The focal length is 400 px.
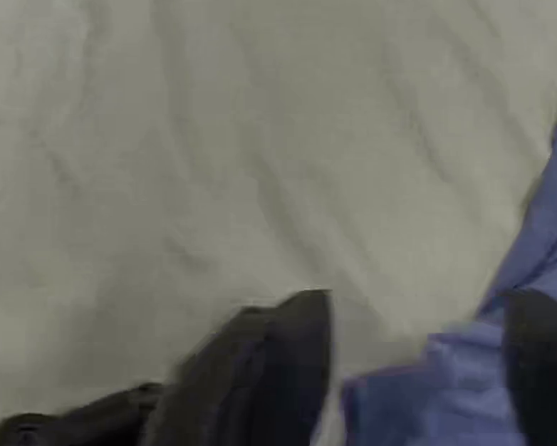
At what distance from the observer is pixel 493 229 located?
19.4 centimetres

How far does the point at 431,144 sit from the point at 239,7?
16.8cm

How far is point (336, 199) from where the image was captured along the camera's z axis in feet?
0.675

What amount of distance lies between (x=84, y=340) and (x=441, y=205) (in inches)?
7.51

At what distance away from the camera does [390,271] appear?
19.1 centimetres

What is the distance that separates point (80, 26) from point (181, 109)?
12.0cm

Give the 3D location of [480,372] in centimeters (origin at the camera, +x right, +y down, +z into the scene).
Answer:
(8.5, 7.3, 16.5)

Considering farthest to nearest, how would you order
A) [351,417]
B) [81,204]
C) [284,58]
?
[284,58] → [81,204] → [351,417]

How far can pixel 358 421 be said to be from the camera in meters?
0.165

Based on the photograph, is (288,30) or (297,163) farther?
(288,30)

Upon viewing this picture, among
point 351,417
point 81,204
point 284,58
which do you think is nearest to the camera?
point 351,417

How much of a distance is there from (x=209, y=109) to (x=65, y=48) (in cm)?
12.6

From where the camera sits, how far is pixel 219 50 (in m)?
0.247

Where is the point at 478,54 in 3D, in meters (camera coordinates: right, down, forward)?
(0.139, -0.118, 0.244)

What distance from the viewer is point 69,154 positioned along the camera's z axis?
21.9 cm

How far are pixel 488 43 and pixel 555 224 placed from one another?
0.496 feet

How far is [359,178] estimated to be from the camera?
0.210 metres

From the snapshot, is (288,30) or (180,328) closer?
(180,328)

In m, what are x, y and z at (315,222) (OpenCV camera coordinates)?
(0.018, 0.000, 0.202)

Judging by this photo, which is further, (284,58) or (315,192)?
(284,58)

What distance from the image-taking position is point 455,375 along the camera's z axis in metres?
0.165

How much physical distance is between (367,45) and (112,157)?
175 mm

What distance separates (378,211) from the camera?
20.2 centimetres
